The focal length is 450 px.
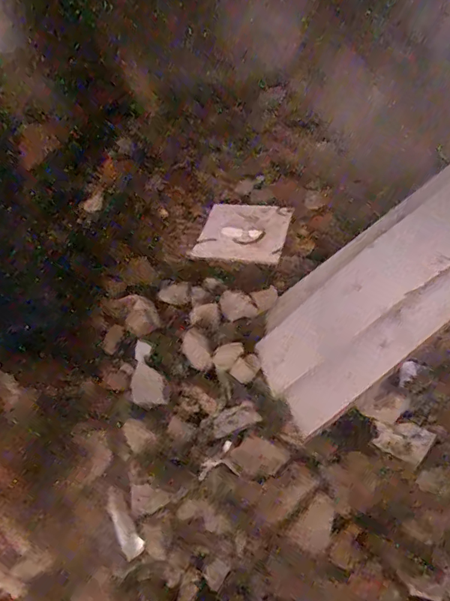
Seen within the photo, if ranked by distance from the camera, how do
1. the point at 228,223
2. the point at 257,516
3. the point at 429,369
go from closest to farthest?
the point at 257,516
the point at 429,369
the point at 228,223

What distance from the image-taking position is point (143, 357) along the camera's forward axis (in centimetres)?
62.7

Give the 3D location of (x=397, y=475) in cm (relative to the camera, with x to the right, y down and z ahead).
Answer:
(19.5, 19.8, 49.9)

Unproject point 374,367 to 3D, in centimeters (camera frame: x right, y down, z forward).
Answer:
(17.1, 7.8, 51.2)

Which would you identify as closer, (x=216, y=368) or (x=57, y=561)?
(x=57, y=561)

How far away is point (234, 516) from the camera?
1.541 feet

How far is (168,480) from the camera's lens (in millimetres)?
502

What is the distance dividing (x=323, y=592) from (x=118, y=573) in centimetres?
19.7

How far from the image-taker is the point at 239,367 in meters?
0.60

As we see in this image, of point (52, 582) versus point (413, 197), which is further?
point (413, 197)

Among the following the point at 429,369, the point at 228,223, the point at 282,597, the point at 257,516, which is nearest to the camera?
the point at 282,597

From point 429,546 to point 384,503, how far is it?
5.5 cm

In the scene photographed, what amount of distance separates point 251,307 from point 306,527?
1.115 feet

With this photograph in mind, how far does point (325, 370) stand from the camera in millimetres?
553

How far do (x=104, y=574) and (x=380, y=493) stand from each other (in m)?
0.30

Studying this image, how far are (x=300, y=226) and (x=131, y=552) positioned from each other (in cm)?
63.3

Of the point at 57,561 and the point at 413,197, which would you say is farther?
the point at 413,197

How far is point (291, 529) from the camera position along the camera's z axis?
45.0 centimetres

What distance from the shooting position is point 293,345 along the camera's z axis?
0.61m

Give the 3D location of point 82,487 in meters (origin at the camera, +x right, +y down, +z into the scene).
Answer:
(-0.154, 0.203, 0.484)

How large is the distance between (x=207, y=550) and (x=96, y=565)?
0.356ft

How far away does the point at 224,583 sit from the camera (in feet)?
1.41

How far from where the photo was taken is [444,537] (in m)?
0.45
